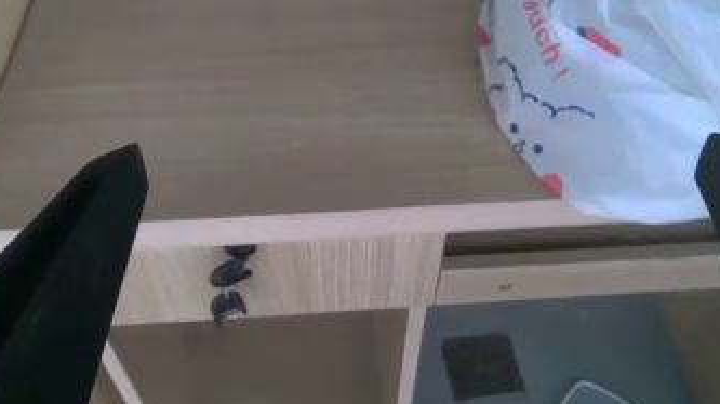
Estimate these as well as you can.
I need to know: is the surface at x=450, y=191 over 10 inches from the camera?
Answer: yes
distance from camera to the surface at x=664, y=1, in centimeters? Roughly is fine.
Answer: roughly 37 centimeters
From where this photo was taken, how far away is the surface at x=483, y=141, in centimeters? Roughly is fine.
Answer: roughly 50 centimeters
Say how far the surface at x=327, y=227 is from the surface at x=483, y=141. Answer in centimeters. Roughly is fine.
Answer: roughly 13 centimeters
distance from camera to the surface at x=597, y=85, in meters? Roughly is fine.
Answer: roughly 0.42 meters
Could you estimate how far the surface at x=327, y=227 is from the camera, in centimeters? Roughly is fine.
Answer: roughly 46 centimeters
